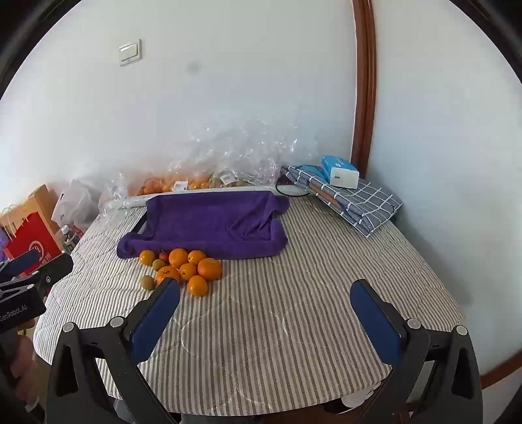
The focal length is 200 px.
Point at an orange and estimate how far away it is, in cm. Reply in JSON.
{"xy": [209, 268], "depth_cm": 32.5}
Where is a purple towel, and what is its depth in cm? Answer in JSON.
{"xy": [223, 224], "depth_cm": 45.7}
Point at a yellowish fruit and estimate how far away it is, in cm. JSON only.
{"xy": [147, 256], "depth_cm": 34.7}
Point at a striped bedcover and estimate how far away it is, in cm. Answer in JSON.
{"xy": [276, 337], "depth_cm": 25.0}
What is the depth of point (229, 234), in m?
0.429
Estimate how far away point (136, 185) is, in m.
0.566
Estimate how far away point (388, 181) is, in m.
0.572
